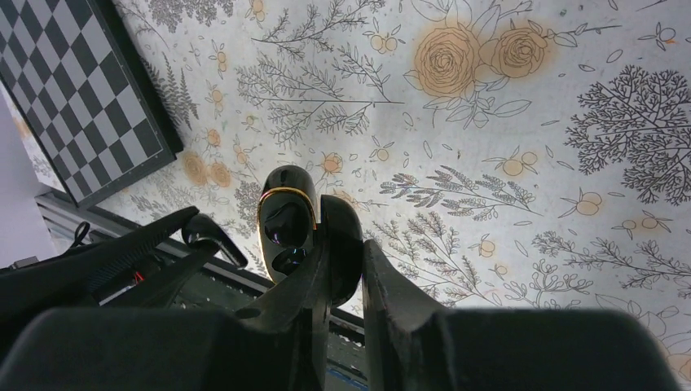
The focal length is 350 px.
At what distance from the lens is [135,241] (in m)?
0.135

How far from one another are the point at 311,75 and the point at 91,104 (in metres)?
0.305

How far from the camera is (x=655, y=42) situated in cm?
16.6

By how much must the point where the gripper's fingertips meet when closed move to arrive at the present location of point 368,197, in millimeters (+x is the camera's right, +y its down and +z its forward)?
(17, -20, 135)

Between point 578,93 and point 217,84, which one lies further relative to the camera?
point 217,84

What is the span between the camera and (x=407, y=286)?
0.090 m

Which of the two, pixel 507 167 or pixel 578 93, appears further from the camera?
pixel 507 167

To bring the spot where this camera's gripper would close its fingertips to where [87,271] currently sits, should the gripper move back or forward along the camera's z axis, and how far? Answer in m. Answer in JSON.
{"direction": "back", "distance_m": 0.023}

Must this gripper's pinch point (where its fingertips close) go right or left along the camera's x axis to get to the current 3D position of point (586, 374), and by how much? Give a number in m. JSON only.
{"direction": "right", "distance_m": 0.021}

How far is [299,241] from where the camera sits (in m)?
0.137

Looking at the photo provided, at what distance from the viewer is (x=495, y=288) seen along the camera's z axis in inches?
10.16

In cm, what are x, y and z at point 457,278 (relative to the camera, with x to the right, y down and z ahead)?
(8.4, 6.1, 27.1)

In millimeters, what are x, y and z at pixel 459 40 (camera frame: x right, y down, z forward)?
(66, -95, 208)

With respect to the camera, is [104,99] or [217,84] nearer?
[217,84]

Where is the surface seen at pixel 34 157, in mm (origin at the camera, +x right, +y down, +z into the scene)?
(-555, -74, 616)

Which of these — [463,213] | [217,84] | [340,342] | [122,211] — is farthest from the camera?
[122,211]

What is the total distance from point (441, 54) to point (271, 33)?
0.443ft

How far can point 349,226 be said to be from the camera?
0.128m

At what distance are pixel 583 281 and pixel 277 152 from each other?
0.824ft

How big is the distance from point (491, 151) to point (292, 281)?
17.5 cm

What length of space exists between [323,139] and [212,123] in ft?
0.428

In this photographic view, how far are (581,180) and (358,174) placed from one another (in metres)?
0.150

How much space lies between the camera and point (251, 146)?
0.329 meters

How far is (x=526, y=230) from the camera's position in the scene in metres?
0.230

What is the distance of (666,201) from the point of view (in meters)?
0.187

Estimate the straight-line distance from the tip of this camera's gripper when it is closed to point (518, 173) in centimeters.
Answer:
13.3

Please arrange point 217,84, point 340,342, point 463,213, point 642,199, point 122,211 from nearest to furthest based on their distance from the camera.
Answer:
point 642,199
point 463,213
point 217,84
point 340,342
point 122,211
